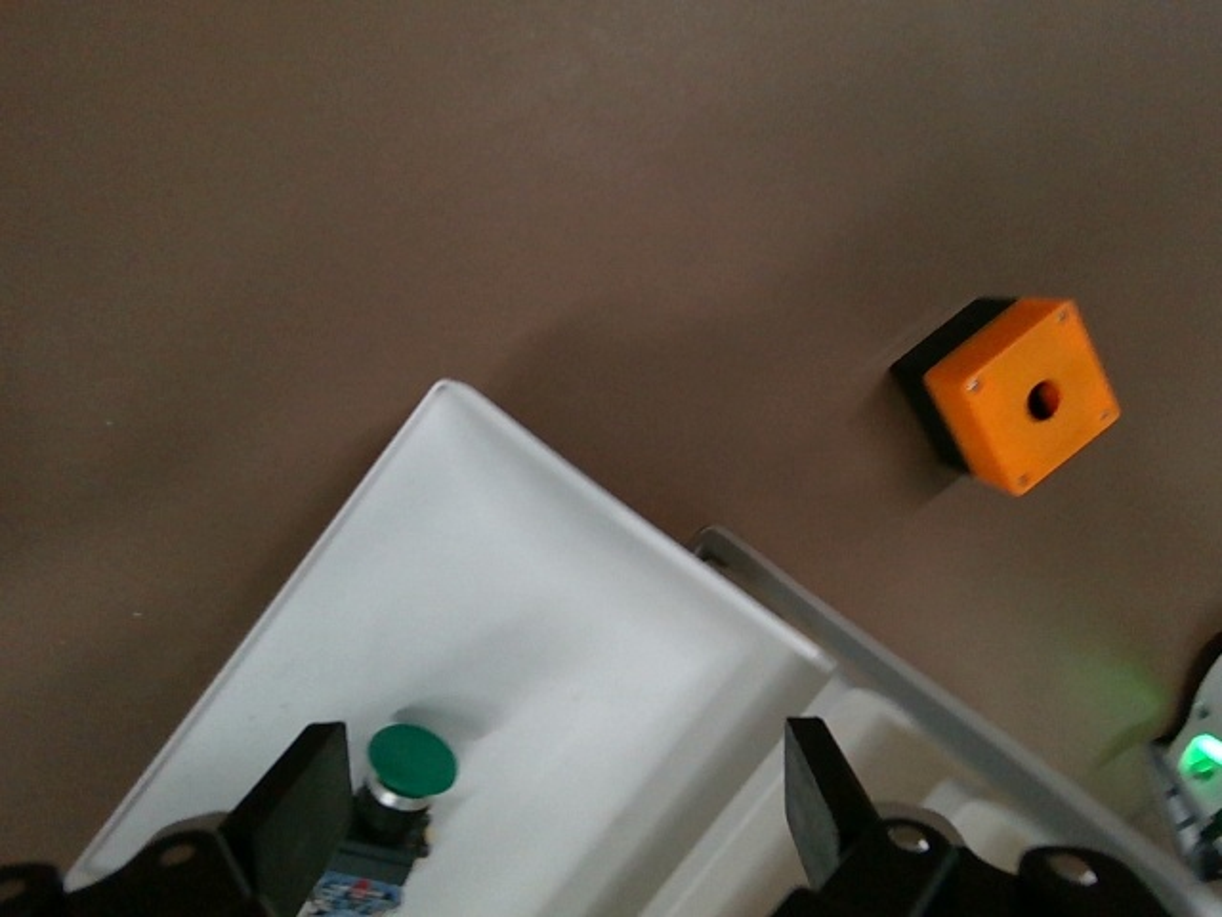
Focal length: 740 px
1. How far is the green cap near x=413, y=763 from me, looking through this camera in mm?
around 299 mm
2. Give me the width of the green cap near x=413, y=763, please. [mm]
around 34 mm
